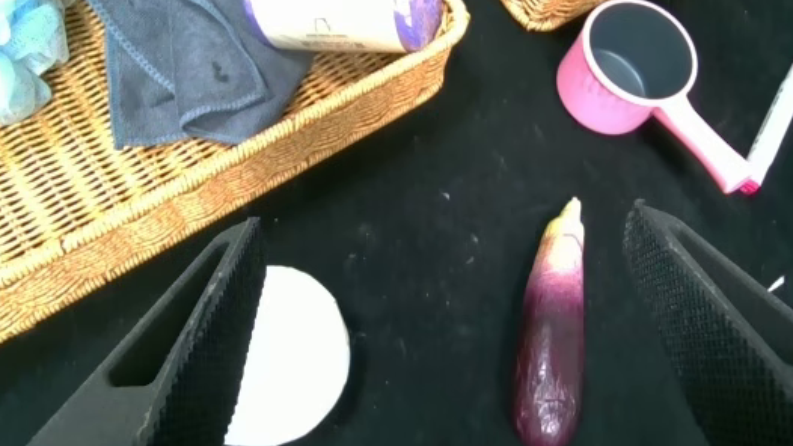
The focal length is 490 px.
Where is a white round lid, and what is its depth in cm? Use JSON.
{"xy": [294, 357], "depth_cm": 27.9}
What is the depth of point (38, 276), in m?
0.25
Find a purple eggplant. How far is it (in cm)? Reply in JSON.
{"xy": [554, 336], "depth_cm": 28.8}
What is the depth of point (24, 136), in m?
0.30
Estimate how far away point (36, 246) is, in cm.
29.0
